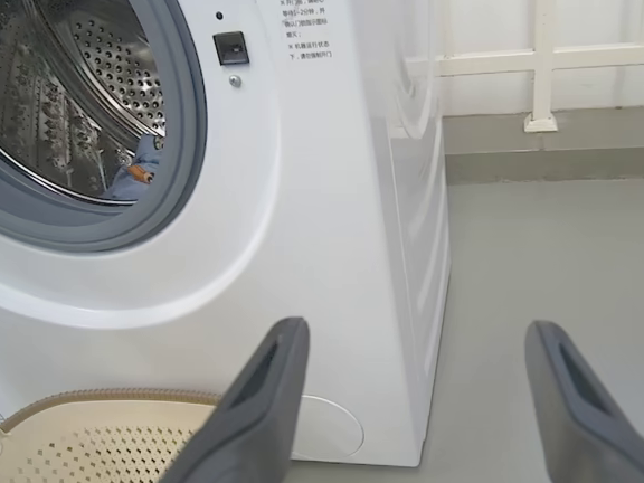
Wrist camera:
Compute the depth of point (27,463) in camera coordinates. Report lengths in cm. Say it as you would aloud.
=> sixty-one centimetres
How far is point (333,50) from me, looking through this camera in cm? Say it as you would aloud.
=> thirty-six centimetres
Estimate the camera's range to point (342,378). Report lengths in cm. Say it as you would aloud.
=> fifty-two centimetres
